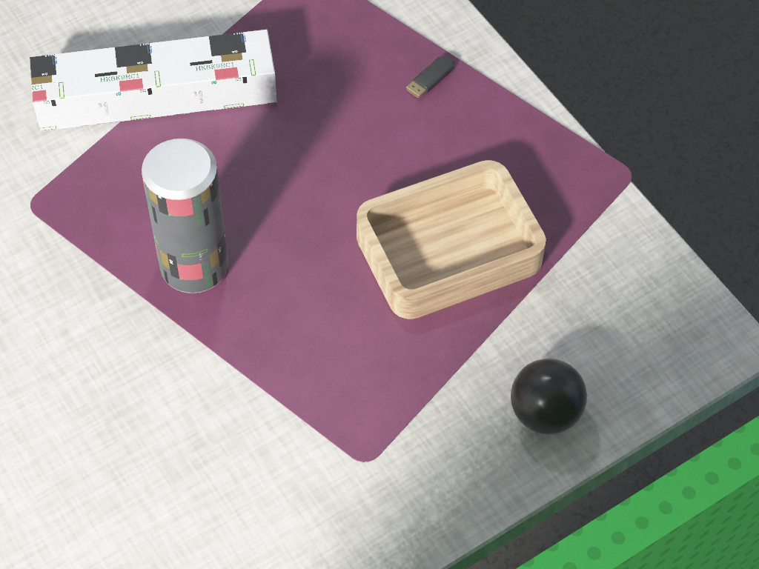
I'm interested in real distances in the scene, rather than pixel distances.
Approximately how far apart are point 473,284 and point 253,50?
10.86 inches

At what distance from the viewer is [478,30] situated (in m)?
1.364

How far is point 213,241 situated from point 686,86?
3.758 feet

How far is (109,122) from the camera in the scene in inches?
51.23

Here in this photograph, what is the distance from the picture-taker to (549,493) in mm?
1135

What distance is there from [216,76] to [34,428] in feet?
1.061

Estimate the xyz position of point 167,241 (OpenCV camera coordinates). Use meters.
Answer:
(-0.155, -0.032, 1.156)

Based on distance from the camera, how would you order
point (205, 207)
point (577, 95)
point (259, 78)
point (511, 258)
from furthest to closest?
point (577, 95) > point (259, 78) > point (511, 258) > point (205, 207)

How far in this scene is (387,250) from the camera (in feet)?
4.059

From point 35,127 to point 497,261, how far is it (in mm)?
402

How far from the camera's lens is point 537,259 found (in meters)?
1.213

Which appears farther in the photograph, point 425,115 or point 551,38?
point 551,38

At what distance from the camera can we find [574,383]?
112.6 centimetres

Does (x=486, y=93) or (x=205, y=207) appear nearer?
(x=205, y=207)

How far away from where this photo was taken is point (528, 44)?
218.5 centimetres

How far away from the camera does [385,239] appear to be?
4.076ft

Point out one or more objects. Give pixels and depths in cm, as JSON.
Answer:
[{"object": "tray", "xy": [449, 238], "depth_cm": 124.4}, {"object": "can", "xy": [186, 214], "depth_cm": 112.2}]

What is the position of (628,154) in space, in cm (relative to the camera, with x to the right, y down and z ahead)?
(32.8, -17.2, 208.8)
